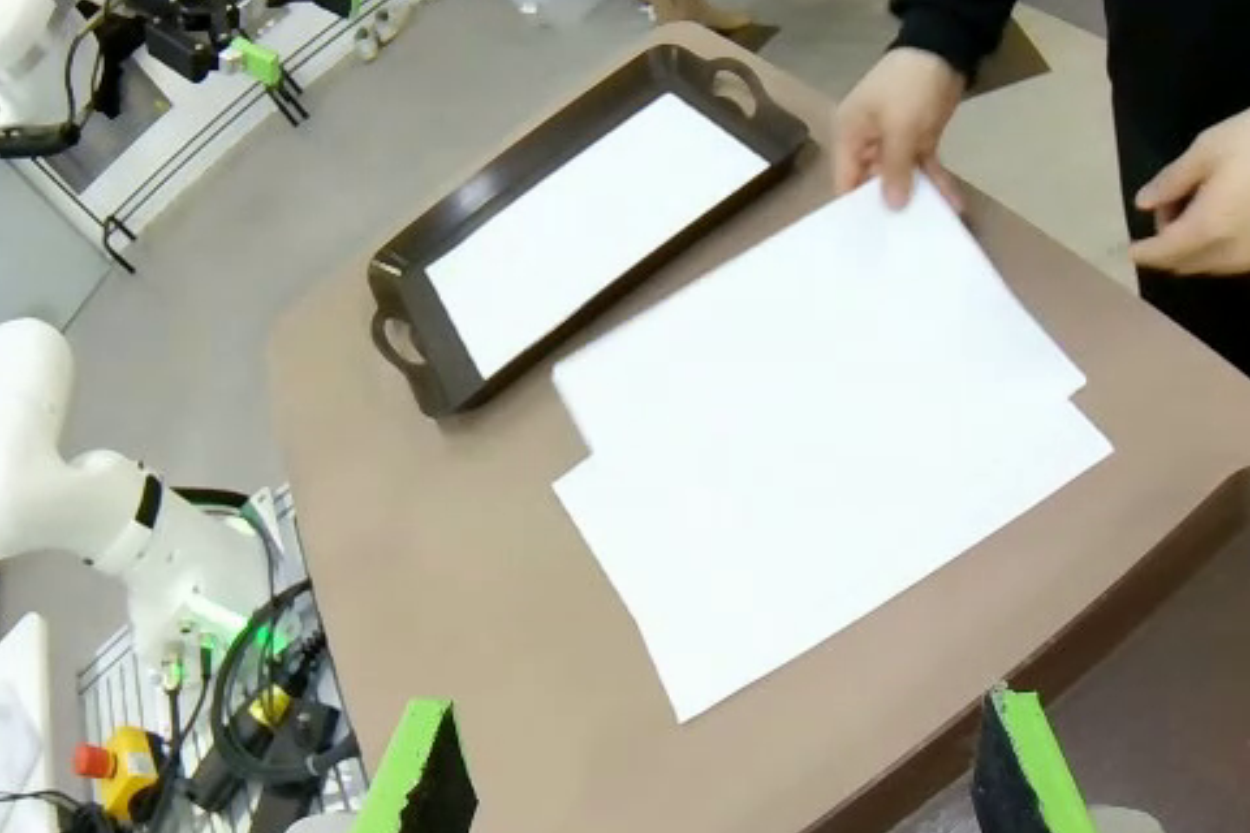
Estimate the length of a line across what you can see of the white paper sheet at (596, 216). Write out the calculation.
Real size: about 30.0 cm
Edges: (454, 325), (718, 125)
Apparent size = sqrt((718 - 454)^2 + (325 - 125)^2) = 331 px
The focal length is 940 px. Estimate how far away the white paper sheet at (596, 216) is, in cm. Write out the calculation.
Distance = focal length * real size / apparent size = 940 * 30.0 / 331 = 85.2 cm
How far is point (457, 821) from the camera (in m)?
0.13
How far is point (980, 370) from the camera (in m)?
0.58
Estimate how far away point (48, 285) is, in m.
3.94
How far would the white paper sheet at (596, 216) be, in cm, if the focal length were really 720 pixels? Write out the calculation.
Distance = focal length * real size / apparent size = 720 * 30.0 / 331 = 65.3 cm
